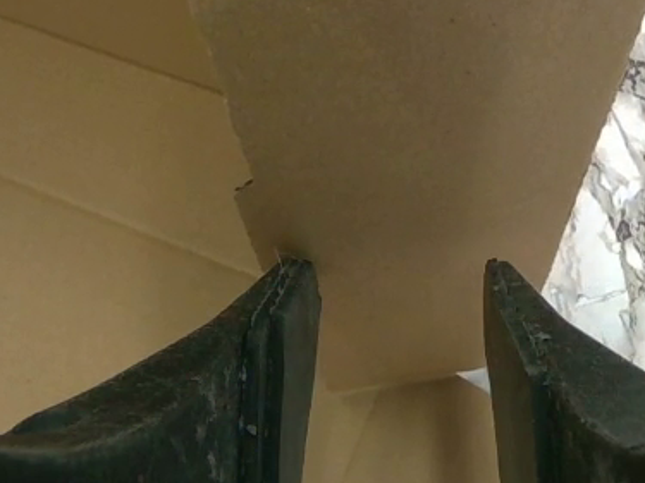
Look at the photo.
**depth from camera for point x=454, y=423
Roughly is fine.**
~23 centimetres.

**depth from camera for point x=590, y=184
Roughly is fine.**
~25 centimetres.

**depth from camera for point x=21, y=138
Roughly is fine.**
~29 centimetres.

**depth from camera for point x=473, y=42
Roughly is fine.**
~10 centimetres.

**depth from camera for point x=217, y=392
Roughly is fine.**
~9 centimetres.

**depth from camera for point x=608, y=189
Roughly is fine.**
~25 centimetres.

